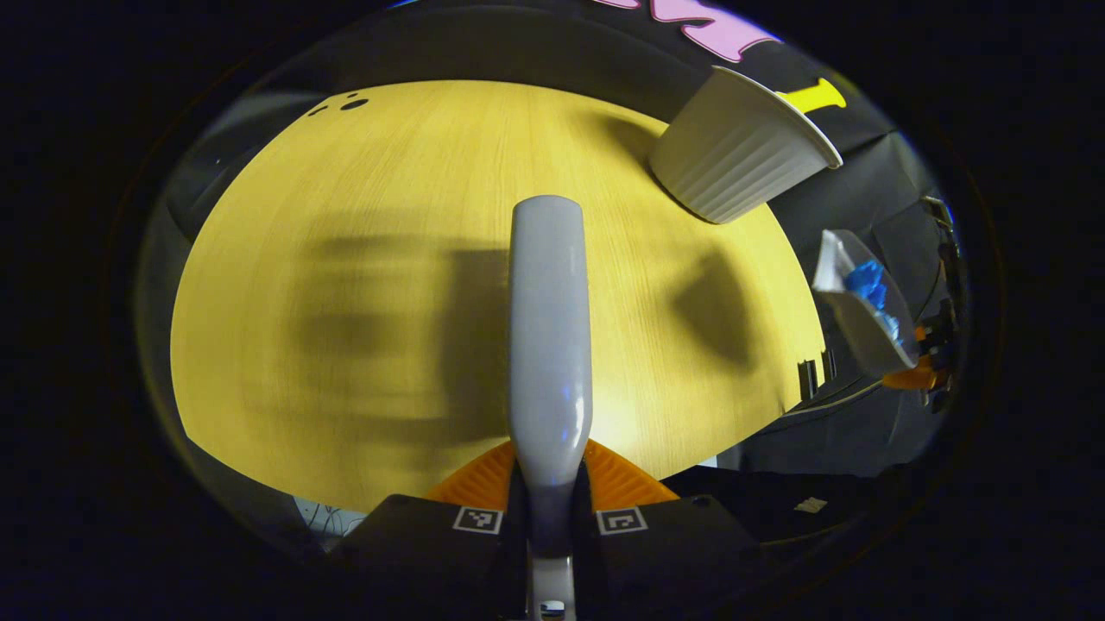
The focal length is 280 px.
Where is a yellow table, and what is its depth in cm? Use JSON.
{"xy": [363, 172], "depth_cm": 19.2}
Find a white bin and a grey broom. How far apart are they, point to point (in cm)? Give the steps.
White bin: pixel (733, 164), depth: about 21.6 cm
Grey broom: pixel (551, 336), depth: about 11.1 cm
Difference across the image: about 28.9 cm
Depth difference = 21.6 - 11.1 = 10.5 cm
Distance = sqrt(difference across the image^2 + depth difference^2) = sqrt(28.9^2 + 10.5^2) = 30.7 cm
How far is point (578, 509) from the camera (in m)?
0.08
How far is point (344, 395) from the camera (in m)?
0.14
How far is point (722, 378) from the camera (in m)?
0.24
